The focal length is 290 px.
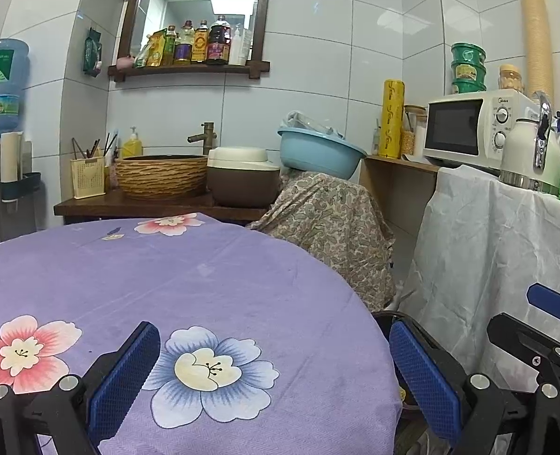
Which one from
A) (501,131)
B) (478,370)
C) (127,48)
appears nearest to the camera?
(478,370)

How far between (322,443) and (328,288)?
25.9 centimetres

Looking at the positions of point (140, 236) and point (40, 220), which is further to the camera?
point (40, 220)

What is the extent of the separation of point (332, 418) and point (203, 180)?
3.024ft

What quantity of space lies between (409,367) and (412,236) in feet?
4.133

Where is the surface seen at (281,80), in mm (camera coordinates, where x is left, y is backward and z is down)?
(-11, -1221, -685)

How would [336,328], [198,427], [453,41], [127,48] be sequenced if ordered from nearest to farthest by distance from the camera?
[198,427] < [336,328] < [453,41] < [127,48]

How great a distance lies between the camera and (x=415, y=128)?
1.051m

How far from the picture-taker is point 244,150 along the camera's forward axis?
0.846 m

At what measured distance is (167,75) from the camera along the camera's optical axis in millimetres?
1146

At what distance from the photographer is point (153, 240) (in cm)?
51.6

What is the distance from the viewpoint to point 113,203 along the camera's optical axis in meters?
0.875

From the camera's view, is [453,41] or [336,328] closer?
[336,328]

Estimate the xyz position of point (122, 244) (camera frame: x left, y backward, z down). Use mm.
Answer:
(295, -482, 29)

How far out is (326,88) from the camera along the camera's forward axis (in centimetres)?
125.3

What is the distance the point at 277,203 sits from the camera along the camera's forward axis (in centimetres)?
90.8

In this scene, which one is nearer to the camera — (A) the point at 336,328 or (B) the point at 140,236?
(A) the point at 336,328

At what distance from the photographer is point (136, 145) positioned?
3.808ft

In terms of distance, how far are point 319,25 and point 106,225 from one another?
1290 millimetres

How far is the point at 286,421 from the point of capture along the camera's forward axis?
0.197 meters

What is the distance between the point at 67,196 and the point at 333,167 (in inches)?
40.18

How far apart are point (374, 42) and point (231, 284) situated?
4.639 ft

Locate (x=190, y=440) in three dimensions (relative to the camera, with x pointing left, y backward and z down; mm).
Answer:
(67, -165, 160)
